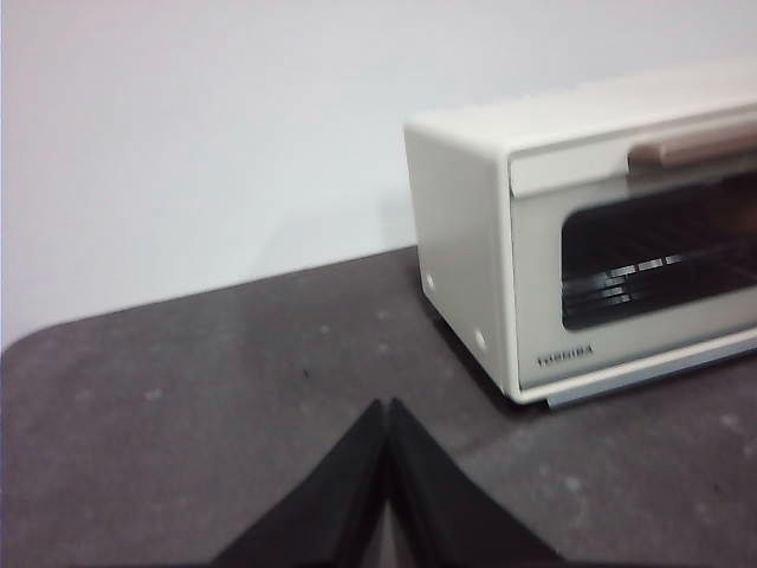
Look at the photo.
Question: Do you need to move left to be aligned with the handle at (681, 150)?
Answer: No

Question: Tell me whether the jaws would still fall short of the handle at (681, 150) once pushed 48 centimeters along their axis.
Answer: No

